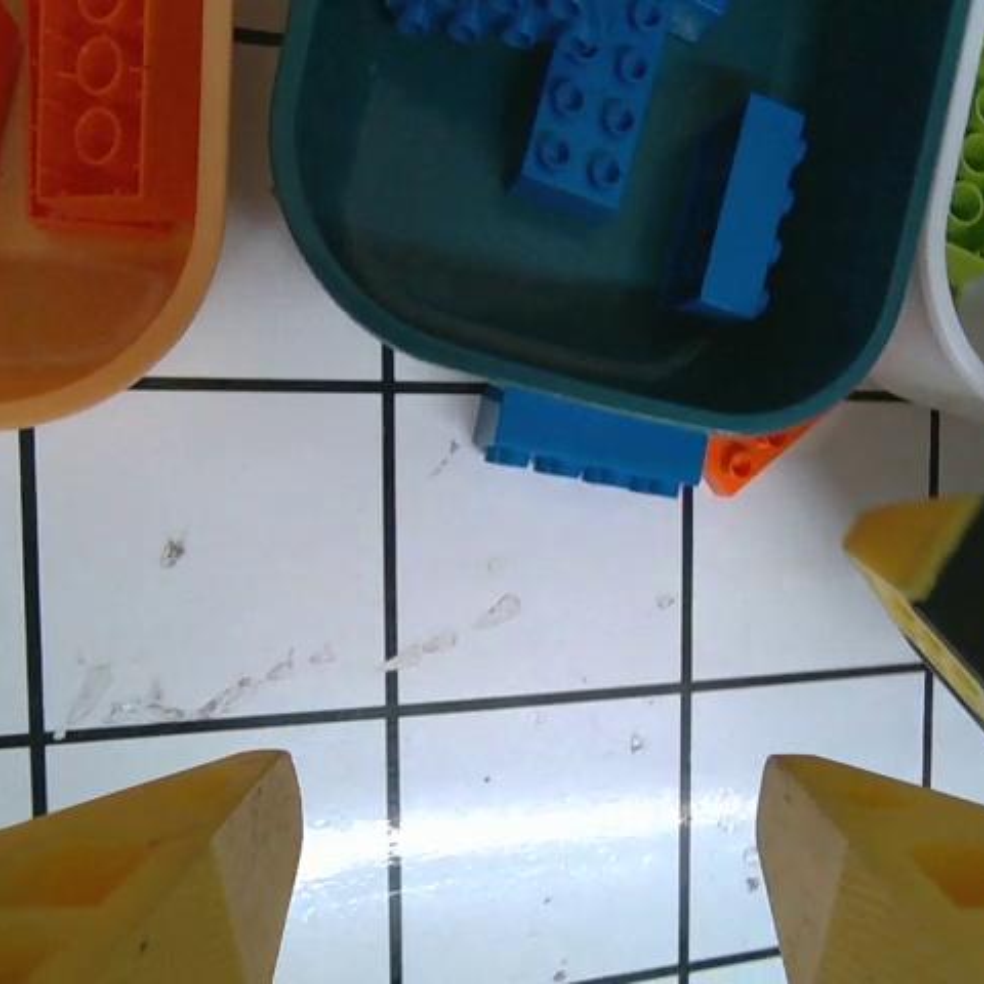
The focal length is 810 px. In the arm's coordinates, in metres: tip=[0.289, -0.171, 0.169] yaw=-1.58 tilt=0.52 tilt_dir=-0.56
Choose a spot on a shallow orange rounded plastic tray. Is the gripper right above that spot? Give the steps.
Shallow orange rounded plastic tray: pixel (17, 337)
Where the gripper would land: (373, 595)
Error right in the image ≈ -0.096 m
Error up in the image ≈ 0.073 m
Image right, in the arm's axes = (cos(yaw), sin(yaw)) = (cos(-1.58), sin(-1.58)) = (-0.009, -1.000)
Image up, in the arm's axes = (-sin(yaw), cos(yaw)) = (1.000, -0.009)
Move = error right * image right + error up * image up = -0.096 * (-0.009, -1.000) + 0.073 * (1.000, -0.009) = (0.074, 0.095) m
Goal = tip + move = (0.289, -0.171) + (0.074, 0.095) = (0.363, -0.076) m
Length of the move = sqrt(0.074^2 + 0.095^2) = 0.120 m
Lined up (within 0.02 m)? 0.120 >= 0.02, so no
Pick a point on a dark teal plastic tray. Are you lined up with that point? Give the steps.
Dark teal plastic tray: pixel (400, 132)
Where the gripper would land: (373, 595)
Error right in the image ≈ 0.007 m
Error up in the image ≈ 0.138 m
Image right, in the arm's axes = (cos(yaw), sin(yaw)) = (cos(-1.58), sin(-1.58)) = (-0.009, -1.000)
Image up, in the arm's axes = (-sin(yaw), cos(yaw)) = (1.000, -0.009)
Move = error right * image right + error up * image up = 0.007 * (-0.009, -1.000) + 0.138 * (1.000, -0.009) = (0.138, -0.008) m
Goal = tip + move = (0.289, -0.171) + (0.138, -0.008) = (0.427, -0.179) m
Length of the move = sqrt(0.138^2 + (-0.008)^2) = 0.138 m
Lined up (within 0.02 m)? 0.138 >= 0.02, so no
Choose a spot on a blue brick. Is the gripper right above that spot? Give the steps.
Blue brick: pixel (741, 195)
Where the gripper would land: (373, 595)
Error right in the image ≈ 0.102 m
Error up in the image ≈ 0.118 m
Image right, in the arm's axes = (cos(yaw), sin(yaw)) = (cos(-1.58), sin(-1.58)) = (-0.009, -1.000)
Image up, in the arm's axes = (-sin(yaw), cos(yaw)) = (1.000, -0.009)
Move = error right * image right + error up * image up = 0.102 * (-0.009, -1.000) + 0.118 * (1.000, -0.009) = (0.117, -0.103) m
Goal = tip + move = (0.289, -0.171) + (0.117, -0.103) = (0.406, -0.274) m
Length of the move = sqrt(0.117^2 + (-0.103)^2) = 0.156 m
Lined up (within 0.02 m)? 0.156 >= 0.02, so no
